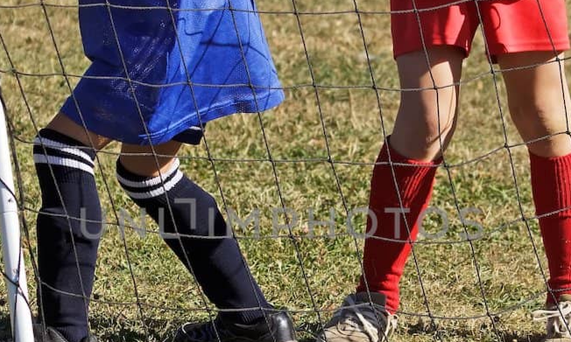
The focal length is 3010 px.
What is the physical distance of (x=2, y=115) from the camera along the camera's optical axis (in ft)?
19.1

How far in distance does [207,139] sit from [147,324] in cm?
360

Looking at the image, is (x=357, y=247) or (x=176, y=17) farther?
(x=357, y=247)

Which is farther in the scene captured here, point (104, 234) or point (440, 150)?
point (104, 234)

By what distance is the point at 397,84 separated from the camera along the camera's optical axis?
13376 mm

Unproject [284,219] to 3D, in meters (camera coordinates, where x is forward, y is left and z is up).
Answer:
(9.98, 0.00, -0.16)

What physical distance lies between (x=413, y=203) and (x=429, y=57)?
52cm

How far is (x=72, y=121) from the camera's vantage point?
6798 millimetres

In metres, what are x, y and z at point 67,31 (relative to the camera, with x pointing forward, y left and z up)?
(14.67, 1.06, 0.68)

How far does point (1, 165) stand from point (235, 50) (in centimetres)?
117

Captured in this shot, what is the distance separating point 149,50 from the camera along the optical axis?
21.9 ft

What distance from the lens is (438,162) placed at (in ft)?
25.7

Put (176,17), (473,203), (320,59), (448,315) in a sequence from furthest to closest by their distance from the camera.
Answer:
(320,59), (473,203), (448,315), (176,17)

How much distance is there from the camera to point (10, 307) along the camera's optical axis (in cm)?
585

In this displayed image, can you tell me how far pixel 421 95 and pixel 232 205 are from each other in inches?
103

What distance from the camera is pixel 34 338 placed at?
6.19m

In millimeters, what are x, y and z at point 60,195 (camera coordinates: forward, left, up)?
(6776, 505, -55)

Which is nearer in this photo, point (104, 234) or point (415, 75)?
point (415, 75)

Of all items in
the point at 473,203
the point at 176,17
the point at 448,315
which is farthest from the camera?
the point at 473,203

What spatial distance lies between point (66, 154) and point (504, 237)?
3.31 m

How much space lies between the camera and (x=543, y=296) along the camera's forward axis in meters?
8.88

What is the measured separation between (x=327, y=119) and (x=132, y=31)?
5.52 meters

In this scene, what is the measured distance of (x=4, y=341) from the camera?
294 inches
